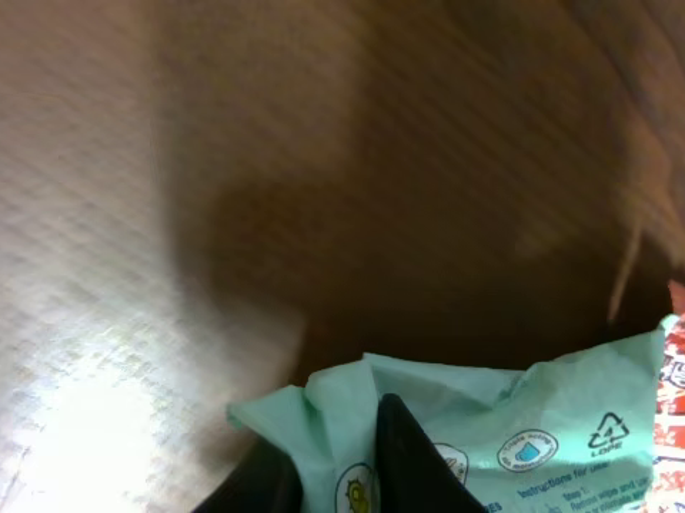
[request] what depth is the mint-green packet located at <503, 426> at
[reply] It's 106 millimeters away.
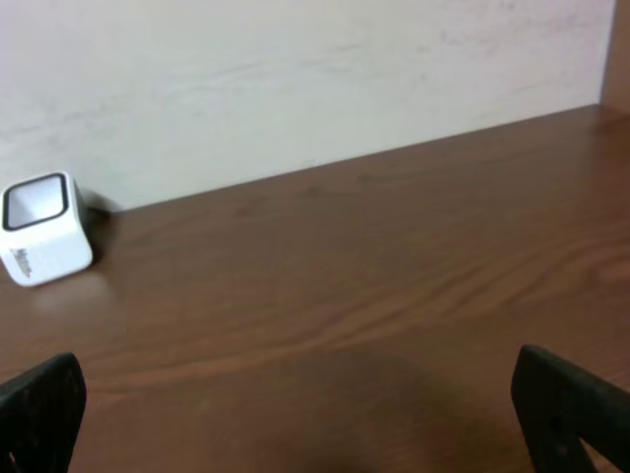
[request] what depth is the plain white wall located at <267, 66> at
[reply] It's 514 millimeters away.
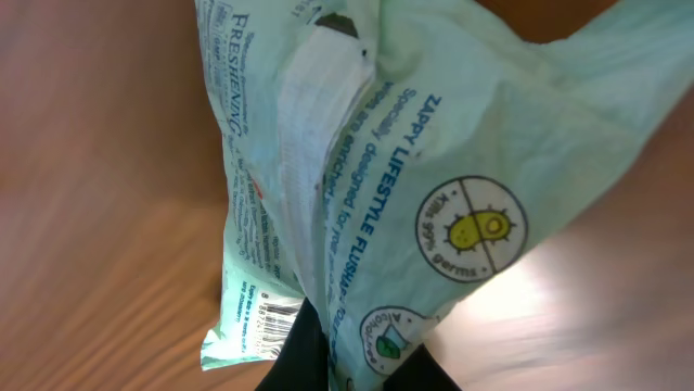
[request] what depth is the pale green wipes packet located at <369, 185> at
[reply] It's 62 millimeters away.
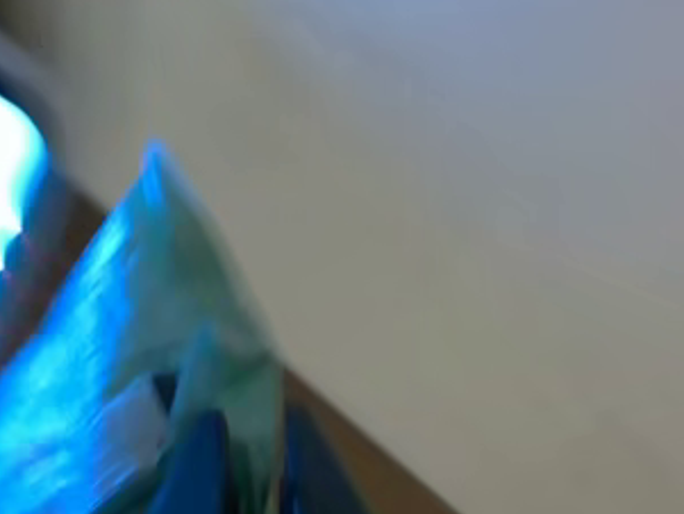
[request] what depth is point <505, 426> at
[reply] It's 407 millimeters away.
